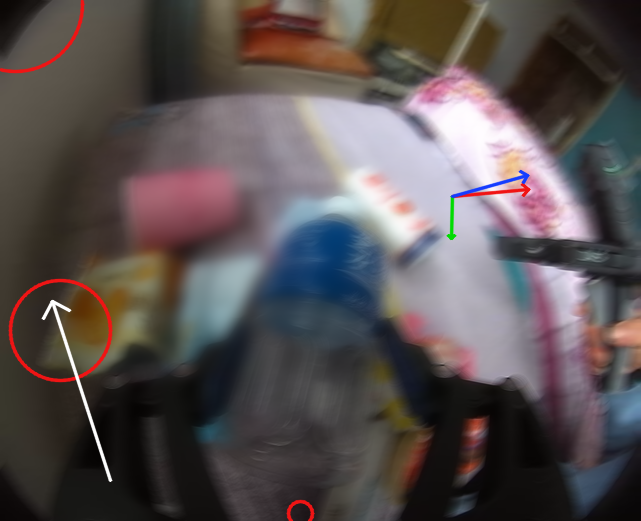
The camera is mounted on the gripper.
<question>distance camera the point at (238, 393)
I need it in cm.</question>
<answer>8.5 cm</answer>
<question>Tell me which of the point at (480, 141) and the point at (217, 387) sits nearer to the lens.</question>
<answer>the point at (217, 387)</answer>
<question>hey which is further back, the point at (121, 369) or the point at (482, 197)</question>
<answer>the point at (482, 197)</answer>
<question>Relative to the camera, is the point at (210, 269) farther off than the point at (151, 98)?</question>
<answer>no</answer>
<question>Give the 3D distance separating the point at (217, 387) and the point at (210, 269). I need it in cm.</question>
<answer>10.6 cm</answer>
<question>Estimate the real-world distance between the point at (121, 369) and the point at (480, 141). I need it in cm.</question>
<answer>86.3 cm</answer>
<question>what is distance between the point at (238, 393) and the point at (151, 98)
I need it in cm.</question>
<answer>112.9 cm</answer>
